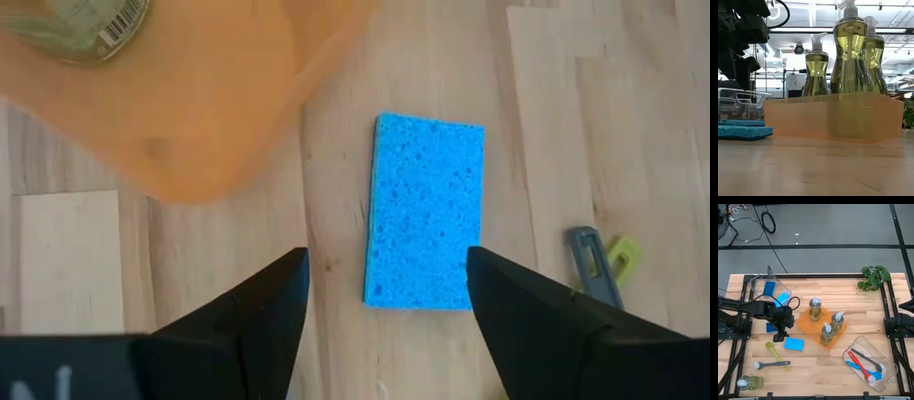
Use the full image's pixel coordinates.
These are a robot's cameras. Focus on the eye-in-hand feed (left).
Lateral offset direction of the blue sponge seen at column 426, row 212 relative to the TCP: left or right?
The answer is right.
